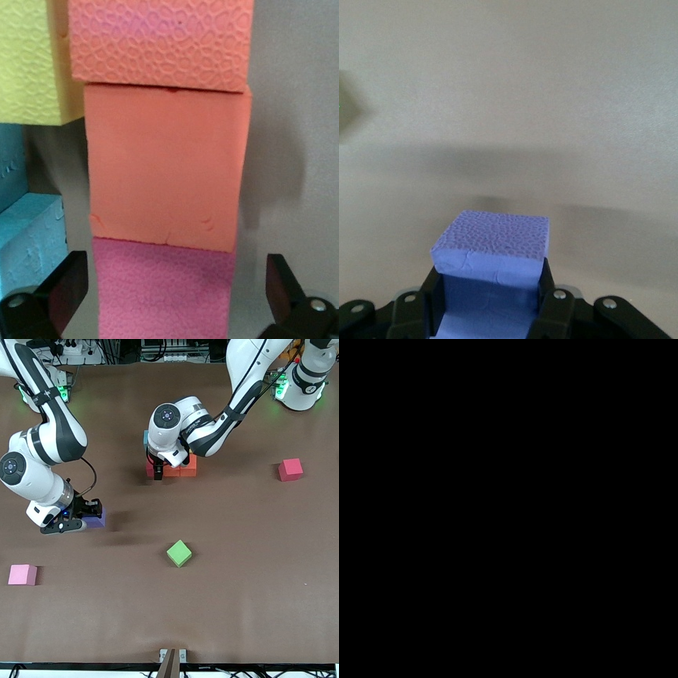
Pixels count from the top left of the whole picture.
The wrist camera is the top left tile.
How far laterally do the gripper fingers have to travel to be aligned with the red block at column 167, row 292?
left: 2 mm
